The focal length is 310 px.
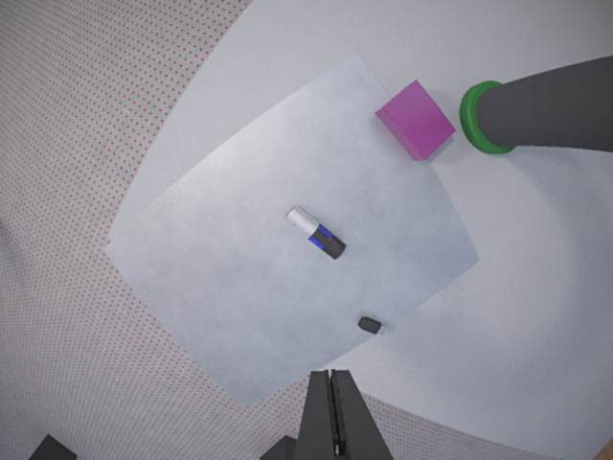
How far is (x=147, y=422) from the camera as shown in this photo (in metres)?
1.287

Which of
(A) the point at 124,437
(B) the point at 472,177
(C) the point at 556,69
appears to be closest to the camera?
(C) the point at 556,69

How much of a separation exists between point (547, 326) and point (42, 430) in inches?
113.74

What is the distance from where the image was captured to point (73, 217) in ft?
3.441

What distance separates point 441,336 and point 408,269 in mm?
119

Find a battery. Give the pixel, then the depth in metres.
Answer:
[314, 232], 0.318 metres

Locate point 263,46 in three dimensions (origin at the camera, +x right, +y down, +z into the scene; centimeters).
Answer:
(-4.7, -20.0, 29.5)

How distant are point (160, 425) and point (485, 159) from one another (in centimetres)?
179.0

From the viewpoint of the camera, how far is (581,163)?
33.2 cm

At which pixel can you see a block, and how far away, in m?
(416, 121), 0.283 m

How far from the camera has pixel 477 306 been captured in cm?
37.0

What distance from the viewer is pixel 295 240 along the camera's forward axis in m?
0.340

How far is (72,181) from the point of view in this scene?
3.339 ft

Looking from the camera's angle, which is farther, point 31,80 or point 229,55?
point 31,80

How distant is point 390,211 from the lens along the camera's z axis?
0.337 m

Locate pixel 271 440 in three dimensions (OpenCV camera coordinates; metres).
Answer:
(-0.178, 1.071, 1.318)

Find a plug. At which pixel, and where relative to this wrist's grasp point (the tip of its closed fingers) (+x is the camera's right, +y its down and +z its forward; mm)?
(372, 326), offset (71, 60, 247)

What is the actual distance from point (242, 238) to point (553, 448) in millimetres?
944

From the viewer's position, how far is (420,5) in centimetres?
28.6

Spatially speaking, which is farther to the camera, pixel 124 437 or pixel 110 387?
pixel 124 437
